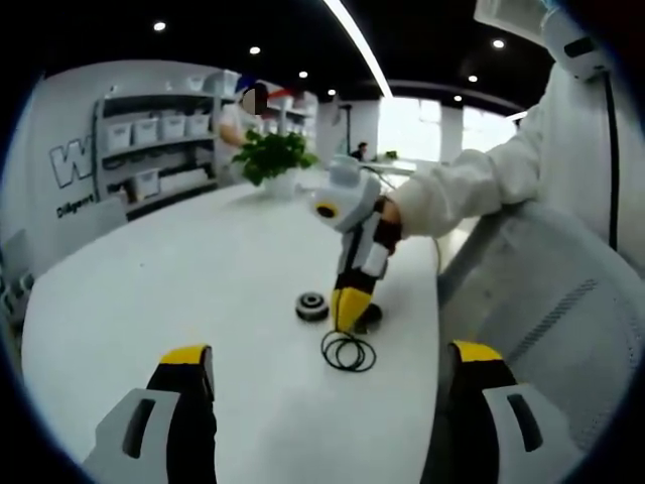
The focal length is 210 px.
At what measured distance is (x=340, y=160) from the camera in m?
0.227

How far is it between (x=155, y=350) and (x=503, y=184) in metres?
0.513

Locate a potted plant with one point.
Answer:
(270,157)

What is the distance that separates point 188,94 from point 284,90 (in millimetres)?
2495

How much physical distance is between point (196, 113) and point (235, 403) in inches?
122.60

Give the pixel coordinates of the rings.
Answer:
[348,352]

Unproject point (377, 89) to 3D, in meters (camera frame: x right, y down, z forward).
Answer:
(1.219, -3.873, 4.096)

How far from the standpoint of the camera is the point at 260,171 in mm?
798

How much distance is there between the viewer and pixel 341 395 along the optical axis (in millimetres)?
166

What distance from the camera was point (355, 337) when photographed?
0.235m

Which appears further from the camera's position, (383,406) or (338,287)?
(338,287)

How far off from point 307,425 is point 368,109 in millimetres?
5686

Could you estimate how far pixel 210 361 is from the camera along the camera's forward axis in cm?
8.9

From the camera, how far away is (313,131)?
4.360 metres

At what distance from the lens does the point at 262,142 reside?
77.9 cm

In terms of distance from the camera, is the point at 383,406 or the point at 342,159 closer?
the point at 383,406

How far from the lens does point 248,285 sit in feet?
1.065

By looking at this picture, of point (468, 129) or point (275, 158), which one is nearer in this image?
point (275, 158)

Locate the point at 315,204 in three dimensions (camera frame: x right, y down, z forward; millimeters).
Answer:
(-13, -51, 245)
